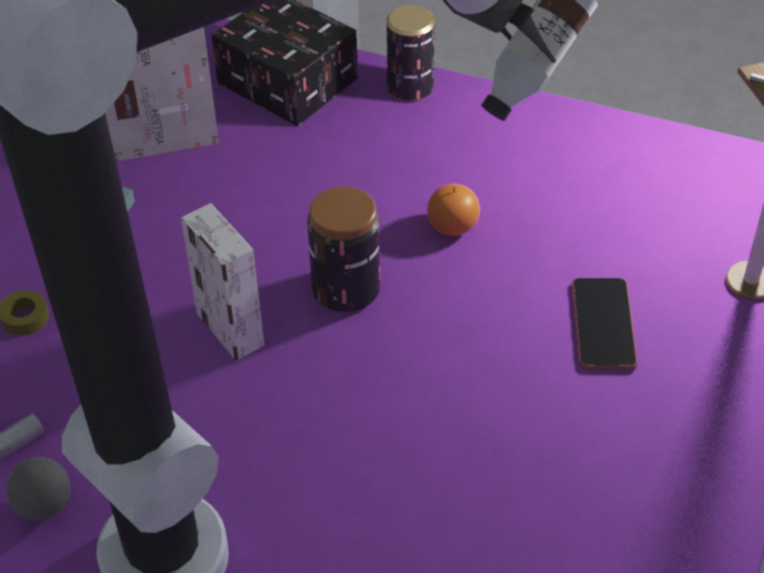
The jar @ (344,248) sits 5.3 feet from the camera.
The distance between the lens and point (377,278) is 5.5 feet.
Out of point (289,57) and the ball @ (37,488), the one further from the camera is point (289,57).
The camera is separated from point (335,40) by 6.3 feet.
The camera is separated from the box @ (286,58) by 6.2 feet.
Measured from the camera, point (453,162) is 6.1 feet away.
